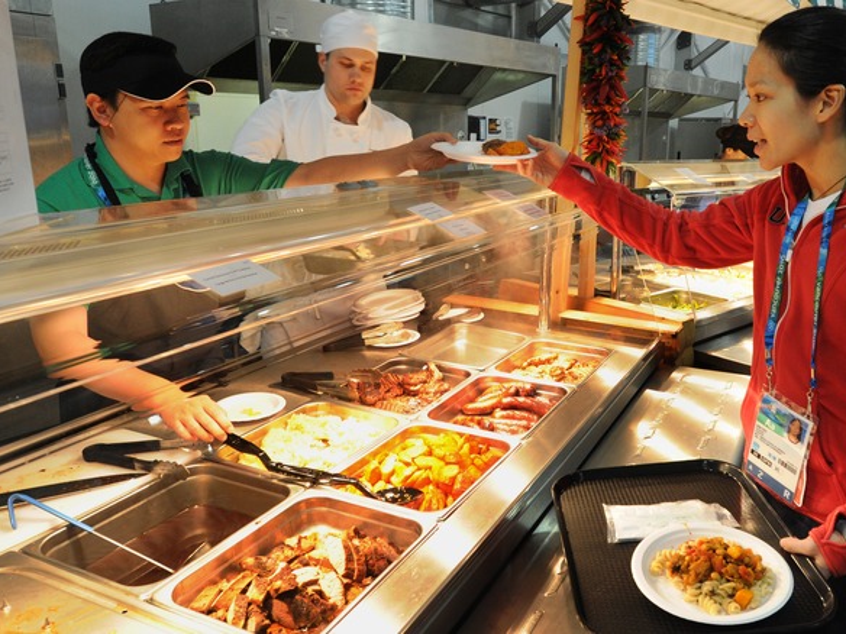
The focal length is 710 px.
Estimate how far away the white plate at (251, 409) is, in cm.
220.5
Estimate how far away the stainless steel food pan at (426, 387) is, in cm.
267.4
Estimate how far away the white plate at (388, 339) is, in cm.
284.6
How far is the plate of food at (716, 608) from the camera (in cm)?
137.7
